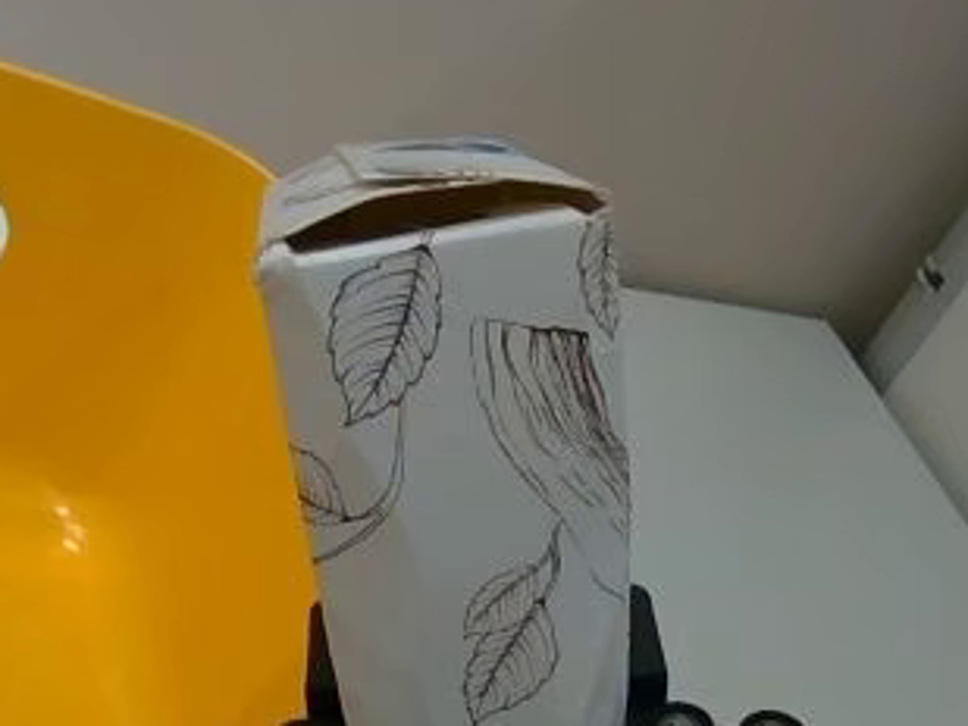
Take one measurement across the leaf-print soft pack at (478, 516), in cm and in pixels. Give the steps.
Actual size ≈ 3.3 cm
Opposite edges: (310, 526), (632, 507)
Size in the image = √((632 - 310)² + (526 - 507)²) = 323 px
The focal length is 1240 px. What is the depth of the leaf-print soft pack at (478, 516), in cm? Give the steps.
Distance from the camera = focal length · actual size / size in the image = 1240 · 3.3 / 323 = 12.7 cm
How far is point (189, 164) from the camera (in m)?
0.266
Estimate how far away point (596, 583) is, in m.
0.130
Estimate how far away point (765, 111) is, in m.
0.520
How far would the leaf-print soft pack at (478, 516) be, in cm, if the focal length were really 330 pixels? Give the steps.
Distance from the camera = focal length · actual size / size in the image = 330 · 3.3 / 323 = 3.4 cm
